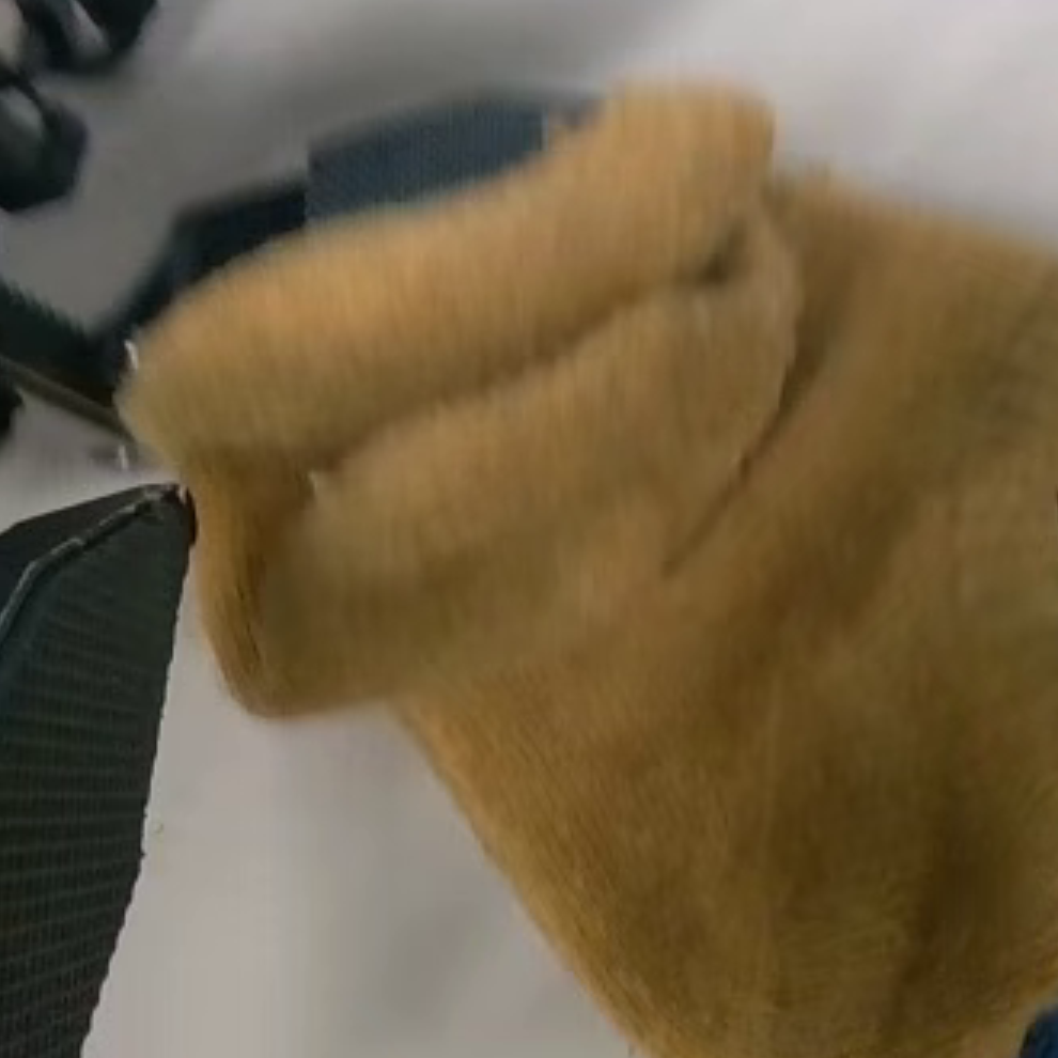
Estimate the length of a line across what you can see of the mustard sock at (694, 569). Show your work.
True size: about 8.9 cm
Opposite edges: (471, 826), (992, 229)
Apparent size = sqrt((992 - 471)^2 + (826 - 229)^2) = 792 px
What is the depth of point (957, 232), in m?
0.15
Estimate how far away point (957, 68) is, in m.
0.19
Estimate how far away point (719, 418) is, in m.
0.13
